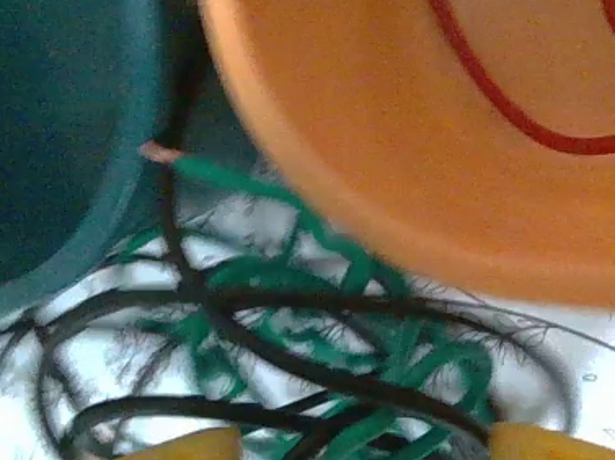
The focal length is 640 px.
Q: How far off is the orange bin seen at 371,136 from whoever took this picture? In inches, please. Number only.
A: 4.2
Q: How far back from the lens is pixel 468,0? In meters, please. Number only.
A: 0.135
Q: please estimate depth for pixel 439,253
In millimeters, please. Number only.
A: 83
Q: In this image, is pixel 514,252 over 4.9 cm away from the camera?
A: Yep
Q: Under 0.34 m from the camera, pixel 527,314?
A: Yep
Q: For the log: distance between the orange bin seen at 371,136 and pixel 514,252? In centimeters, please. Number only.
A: 3.5
